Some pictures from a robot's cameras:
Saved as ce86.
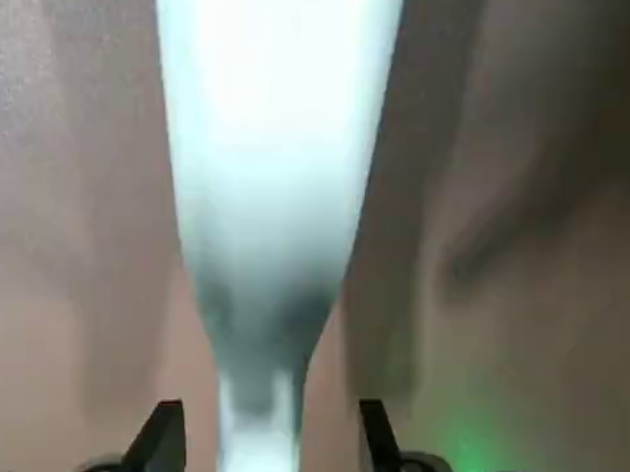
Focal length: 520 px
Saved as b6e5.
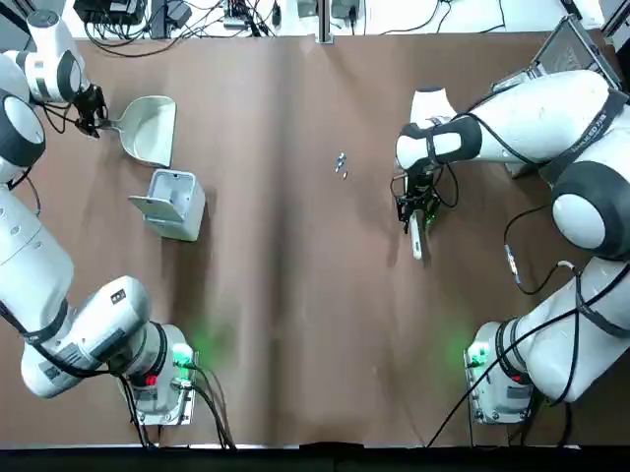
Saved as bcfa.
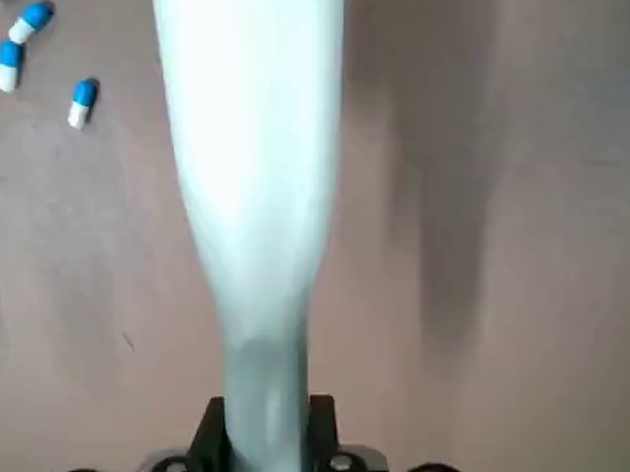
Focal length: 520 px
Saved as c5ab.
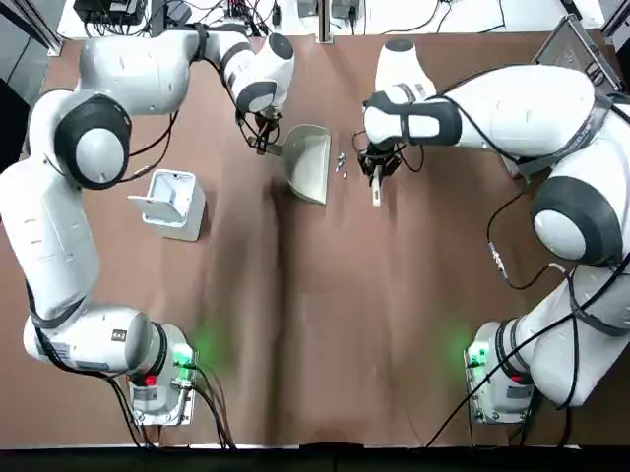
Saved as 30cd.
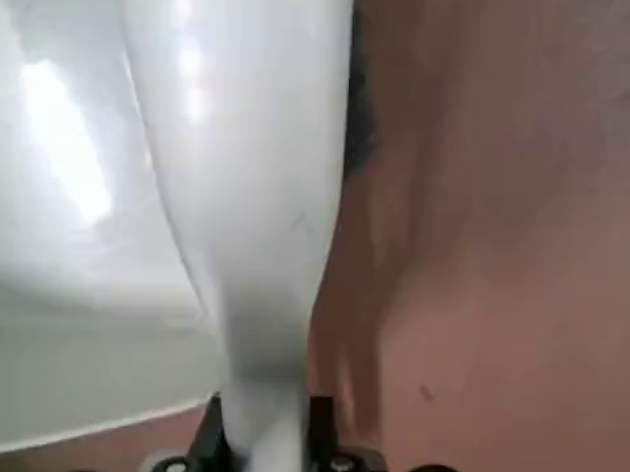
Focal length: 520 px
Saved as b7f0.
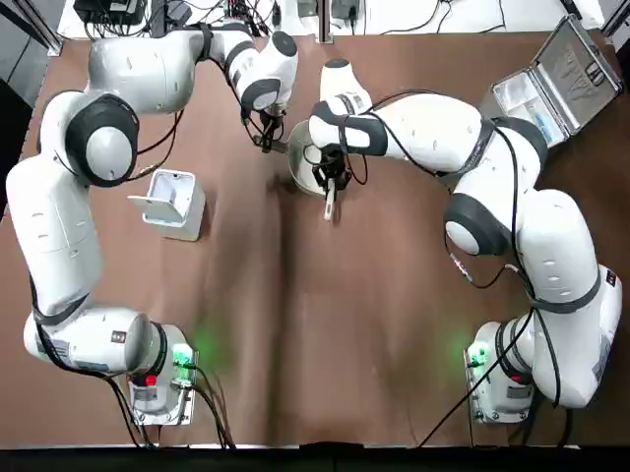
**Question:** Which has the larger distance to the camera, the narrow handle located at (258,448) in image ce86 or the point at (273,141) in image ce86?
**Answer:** narrow handle located at (258,448) in image ce86

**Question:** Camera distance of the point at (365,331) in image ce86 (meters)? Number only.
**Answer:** 0.208

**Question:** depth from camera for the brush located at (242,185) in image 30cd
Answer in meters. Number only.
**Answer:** 0.095

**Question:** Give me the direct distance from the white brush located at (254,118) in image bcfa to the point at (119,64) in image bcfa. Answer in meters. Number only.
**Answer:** 0.146

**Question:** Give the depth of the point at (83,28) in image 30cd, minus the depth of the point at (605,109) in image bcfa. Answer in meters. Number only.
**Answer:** -0.076

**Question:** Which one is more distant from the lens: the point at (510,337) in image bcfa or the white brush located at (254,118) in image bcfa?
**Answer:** point at (510,337) in image bcfa

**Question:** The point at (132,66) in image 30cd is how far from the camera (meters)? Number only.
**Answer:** 0.091

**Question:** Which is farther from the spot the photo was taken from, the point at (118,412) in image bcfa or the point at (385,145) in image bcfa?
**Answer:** point at (118,412) in image bcfa

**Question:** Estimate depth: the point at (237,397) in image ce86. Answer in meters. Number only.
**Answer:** 0.128

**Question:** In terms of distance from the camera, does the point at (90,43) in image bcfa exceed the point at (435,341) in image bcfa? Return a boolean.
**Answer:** False

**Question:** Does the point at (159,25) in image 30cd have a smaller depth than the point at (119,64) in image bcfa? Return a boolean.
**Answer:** True

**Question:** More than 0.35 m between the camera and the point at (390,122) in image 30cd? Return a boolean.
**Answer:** False

